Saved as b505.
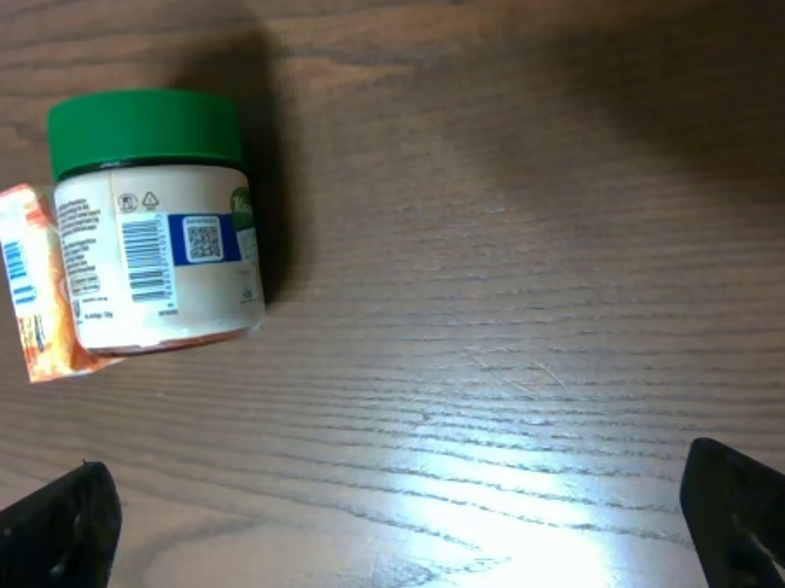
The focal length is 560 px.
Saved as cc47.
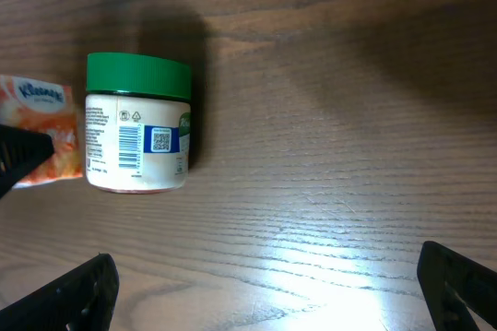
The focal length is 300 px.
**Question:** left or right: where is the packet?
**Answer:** left

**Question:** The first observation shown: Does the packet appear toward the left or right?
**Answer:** left

